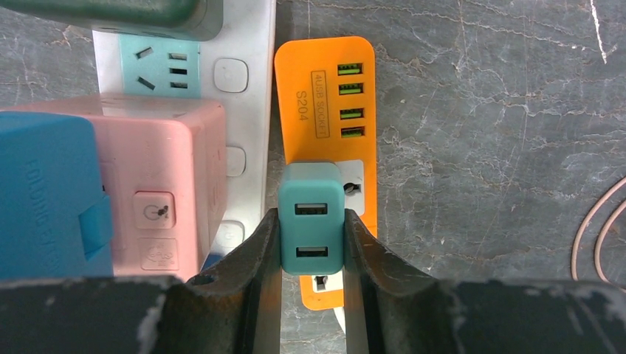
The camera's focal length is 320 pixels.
Question: does the point at (x=150, y=72) sit closer to the lens than the point at (x=71, y=186) does
Reply YES or NO.
Answer: NO

Question: What distance separates the point at (x=312, y=271) from the camera? Reply in plain English.
Answer: 5.2 in from the camera.

Question: the point at (x=317, y=46) or the point at (x=551, y=37) nearer to camera
Reply in plain English.
Answer: The point at (x=317, y=46) is closer to the camera.

Question: Please tell me the depth of the point at (x=233, y=226) as seen from the camera. Reply in plain English.
Answer: Estimated at 6.8 in.

